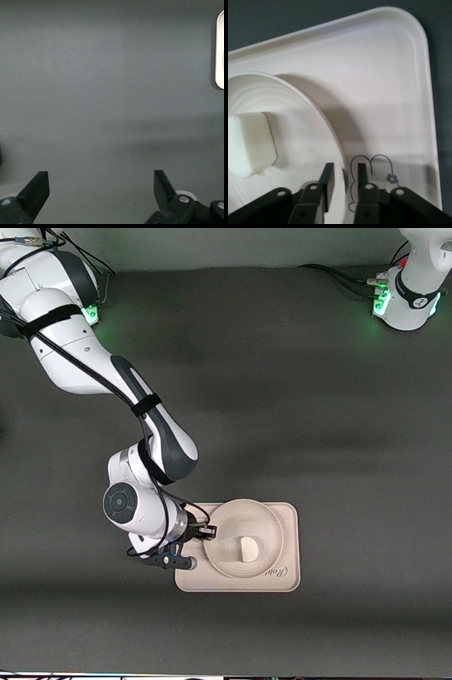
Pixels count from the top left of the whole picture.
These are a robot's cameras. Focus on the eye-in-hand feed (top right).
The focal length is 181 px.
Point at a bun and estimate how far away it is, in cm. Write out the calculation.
Location: (247, 145)
Edge pixels: (237, 114), (254, 174)
Apparent size = √((254 - 237)² + (174 - 114)²) = 62 px
Actual size ≈ 5.8 cm
Distance = focal length × actual size / apparent size = 181 × 5.8 / 62 = 16.9 cm
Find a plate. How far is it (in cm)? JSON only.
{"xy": [295, 103], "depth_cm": 17.6}
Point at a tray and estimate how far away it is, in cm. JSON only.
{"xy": [380, 84], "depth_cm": 15.1}
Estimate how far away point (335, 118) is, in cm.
17.1
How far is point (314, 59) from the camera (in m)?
0.169
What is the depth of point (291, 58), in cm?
17.7
